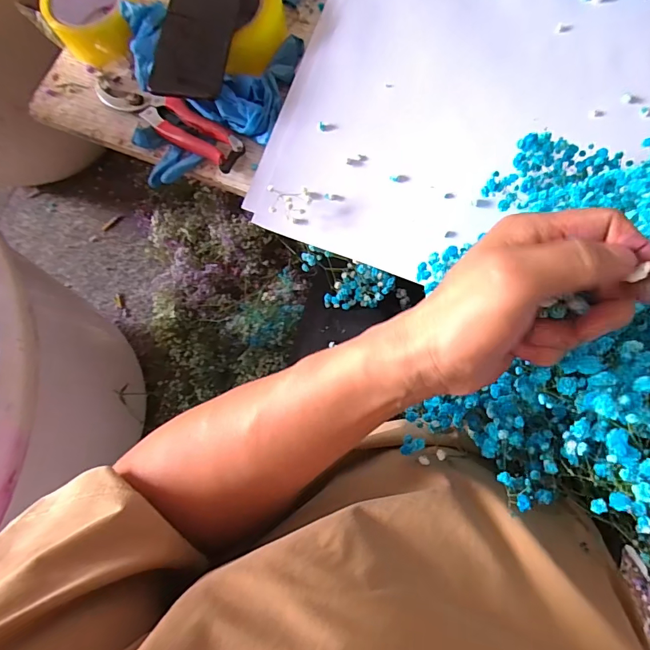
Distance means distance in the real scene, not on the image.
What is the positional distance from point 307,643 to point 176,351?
93.1cm

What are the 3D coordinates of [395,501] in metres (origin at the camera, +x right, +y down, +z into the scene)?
(0.044, 0.108, 0.267)

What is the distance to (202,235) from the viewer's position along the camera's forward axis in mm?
1098

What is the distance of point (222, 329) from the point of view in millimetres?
1079

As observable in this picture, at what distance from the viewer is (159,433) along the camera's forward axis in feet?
0.924

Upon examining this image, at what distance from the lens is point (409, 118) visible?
466 millimetres

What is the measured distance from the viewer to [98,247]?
3.897 feet

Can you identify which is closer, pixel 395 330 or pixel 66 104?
pixel 395 330

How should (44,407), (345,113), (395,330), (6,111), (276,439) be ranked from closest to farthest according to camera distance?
(395,330)
(276,439)
(345,113)
(44,407)
(6,111)

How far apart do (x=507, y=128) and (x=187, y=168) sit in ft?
1.169

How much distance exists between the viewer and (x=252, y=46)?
18.97 inches

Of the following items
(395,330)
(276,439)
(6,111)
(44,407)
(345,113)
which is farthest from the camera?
(6,111)

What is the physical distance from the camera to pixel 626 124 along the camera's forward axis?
0.441 m

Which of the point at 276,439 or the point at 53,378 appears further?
the point at 53,378

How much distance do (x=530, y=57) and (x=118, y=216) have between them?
1087 mm

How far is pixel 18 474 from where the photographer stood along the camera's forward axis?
0.487 m

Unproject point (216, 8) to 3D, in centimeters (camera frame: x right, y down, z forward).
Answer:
(-11.6, -34.4, 46.4)

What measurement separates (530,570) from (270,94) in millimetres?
494

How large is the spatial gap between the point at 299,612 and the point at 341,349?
12.3 cm

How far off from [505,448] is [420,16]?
19.21 inches

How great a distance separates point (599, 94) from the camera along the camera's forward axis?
0.454m

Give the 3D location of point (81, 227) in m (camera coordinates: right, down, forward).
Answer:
(-0.664, -0.268, 1.213)

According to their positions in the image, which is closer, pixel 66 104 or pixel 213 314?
pixel 66 104
